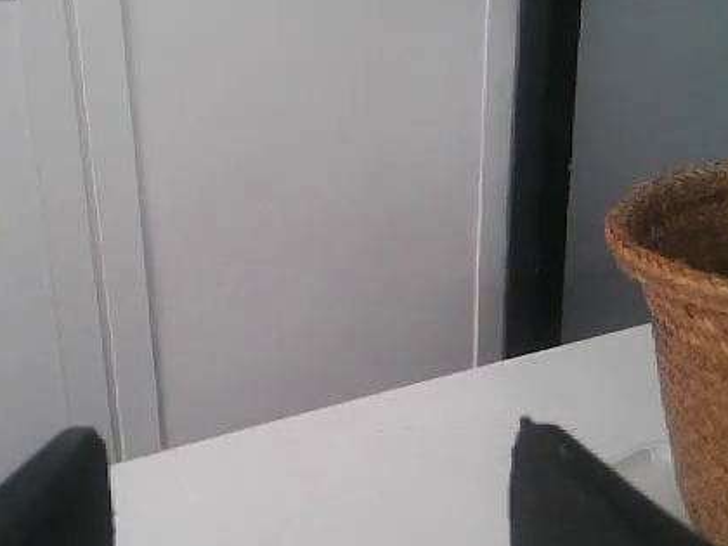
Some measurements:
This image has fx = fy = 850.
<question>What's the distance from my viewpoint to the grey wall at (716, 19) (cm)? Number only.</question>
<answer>101</answer>
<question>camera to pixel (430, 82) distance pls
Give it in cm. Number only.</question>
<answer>106</answer>
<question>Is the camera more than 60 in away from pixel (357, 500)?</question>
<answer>No.</answer>
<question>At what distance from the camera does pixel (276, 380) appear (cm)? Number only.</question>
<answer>108</answer>
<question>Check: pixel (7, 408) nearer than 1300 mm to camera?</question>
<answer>Yes.</answer>
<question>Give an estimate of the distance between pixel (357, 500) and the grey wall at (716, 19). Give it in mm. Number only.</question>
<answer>709</answer>
